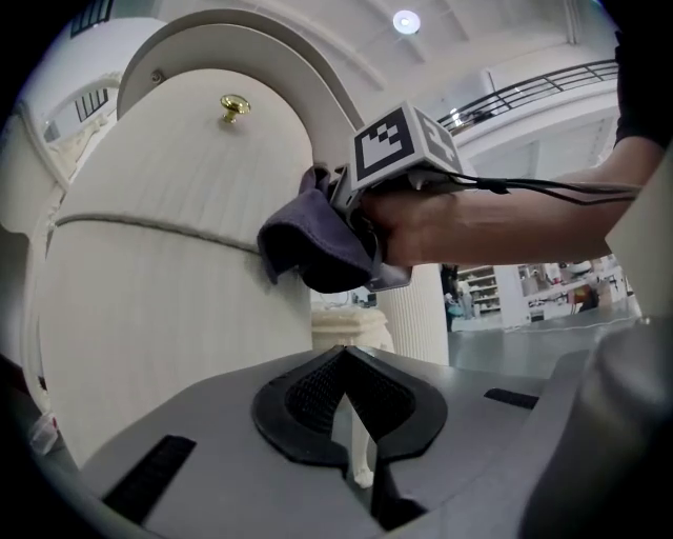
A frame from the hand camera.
Question: If you measured straight from pixel (287, 311) to pixel (247, 319) with a ruler, what would you get?
Answer: 1.7 inches

Question: which is deeper pixel (196, 291) or pixel (279, 291)
Answer: pixel (279, 291)

Question: farther from camera: pixel (287, 311) than pixel (212, 165)? (Y/N)
Answer: Y

Question: From the camera's point of view, is pixel (375, 182) more than 10 inches away? (Y/N)
Answer: N

Question: I want to know how far pixel (375, 182) is from pixel (431, 271).
Answer: 22.6 inches

